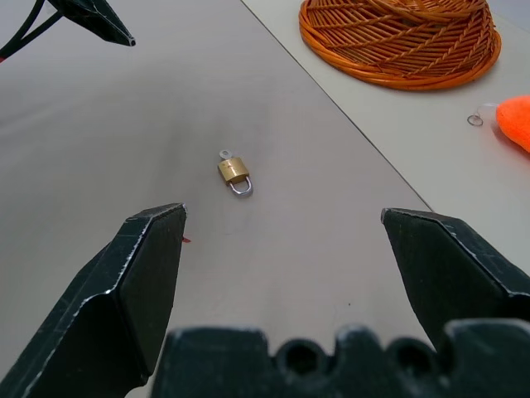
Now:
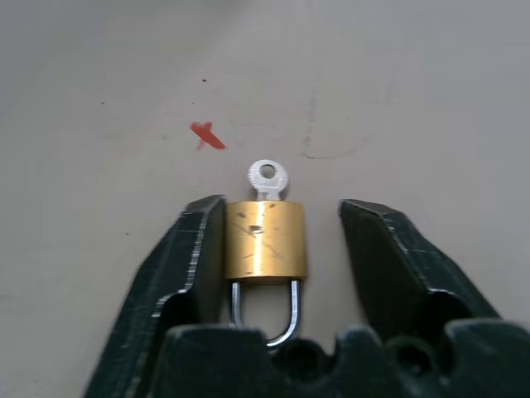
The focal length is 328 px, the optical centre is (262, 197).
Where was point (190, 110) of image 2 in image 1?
hidden
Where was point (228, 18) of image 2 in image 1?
[170, 184]
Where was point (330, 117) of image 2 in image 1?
[230, 219]
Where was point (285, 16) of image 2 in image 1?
[197, 176]
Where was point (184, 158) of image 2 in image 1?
hidden
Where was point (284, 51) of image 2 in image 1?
[201, 194]
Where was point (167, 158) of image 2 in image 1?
hidden
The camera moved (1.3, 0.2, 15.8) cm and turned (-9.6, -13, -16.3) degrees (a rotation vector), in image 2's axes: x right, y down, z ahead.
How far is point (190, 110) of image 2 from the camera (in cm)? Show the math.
Match in image 1: hidden, so can't triangulate
Depth by eye ~ 11.8 cm
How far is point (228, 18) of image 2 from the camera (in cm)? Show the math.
Match in image 1: (170, 184)
Lens distortion: small
With the camera's turn undone = (170, 184) rotated by (9.6, 13, 16.3) degrees = (260, 115)
Shift in y = 115 - 18 = 97 px
Pixels from centre = 115 - 197 = -82 px
Depth = (focal length * move down - pixels from centre * move ahead) / shift = (328 * 0.2 - (-82) * 15.8) / 97 = (65.6 - (-1295.6)) / 97 = 1361.2 / 97 = 14.0 cm
